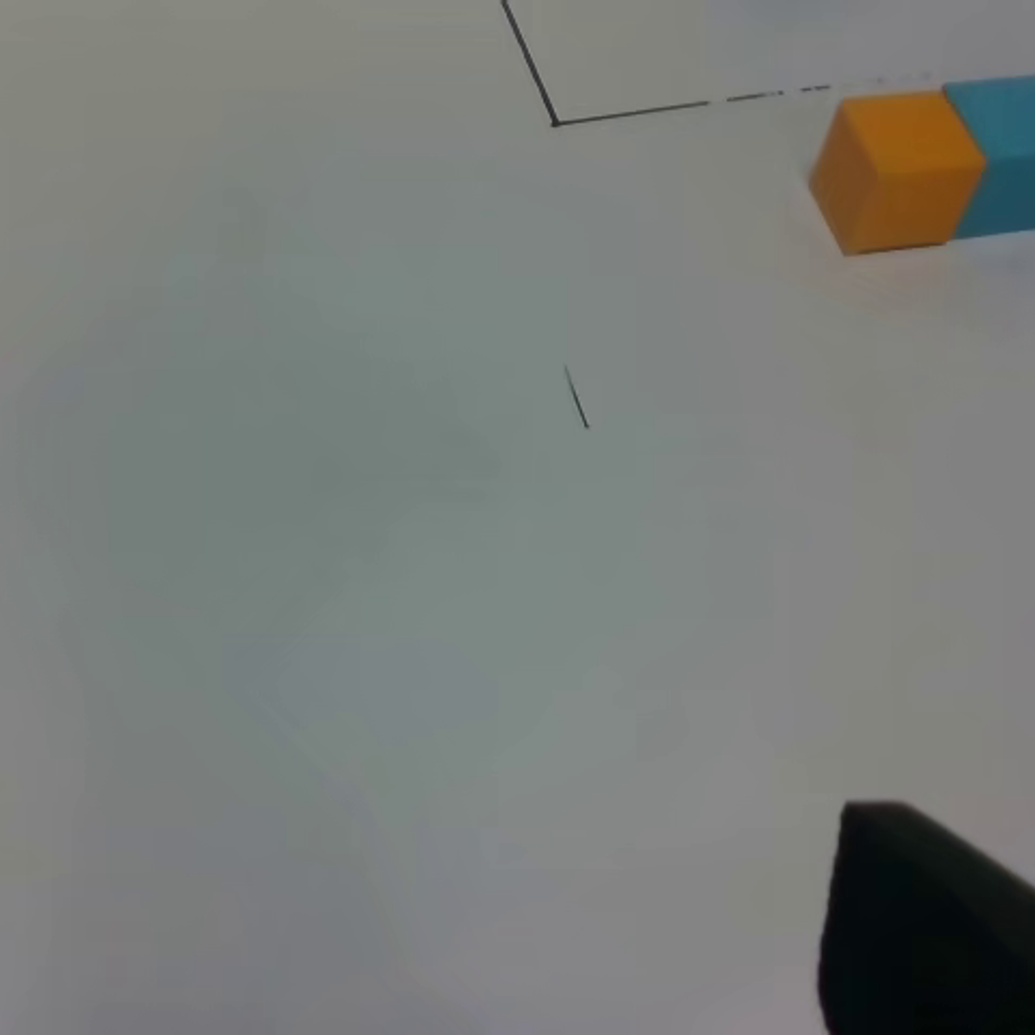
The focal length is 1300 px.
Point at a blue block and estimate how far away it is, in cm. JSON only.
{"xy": [1003, 113], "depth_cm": 45.2}
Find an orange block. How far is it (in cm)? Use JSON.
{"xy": [893, 182], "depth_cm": 44.9}
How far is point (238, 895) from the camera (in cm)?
32.8
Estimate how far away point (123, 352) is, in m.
0.441
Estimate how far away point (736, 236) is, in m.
0.474
